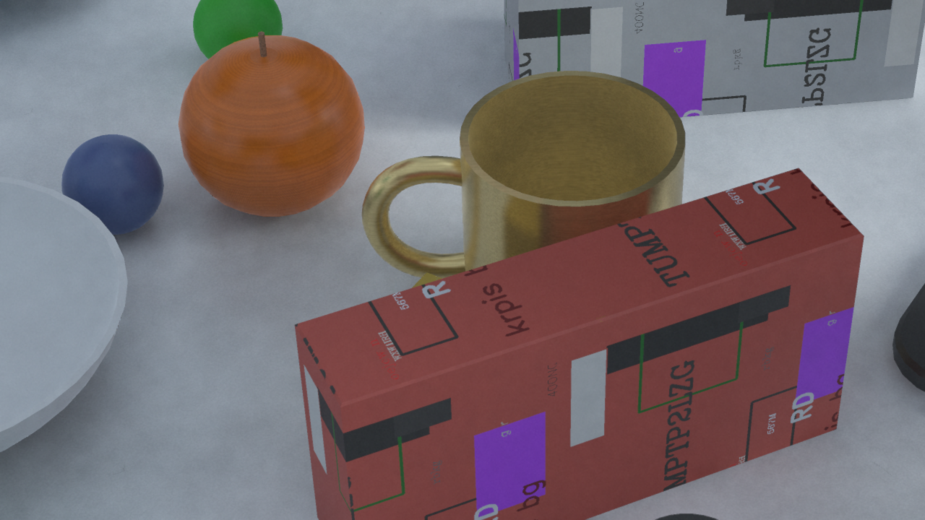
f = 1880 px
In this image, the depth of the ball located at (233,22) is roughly 809 millimetres.
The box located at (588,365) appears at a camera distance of 583 millimetres.
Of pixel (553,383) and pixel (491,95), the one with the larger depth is pixel (491,95).
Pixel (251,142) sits 712 millimetres from the camera.
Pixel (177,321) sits 712 millimetres from the camera.
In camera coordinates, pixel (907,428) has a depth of 658 millimetres.
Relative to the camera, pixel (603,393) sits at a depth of 594 millimetres.
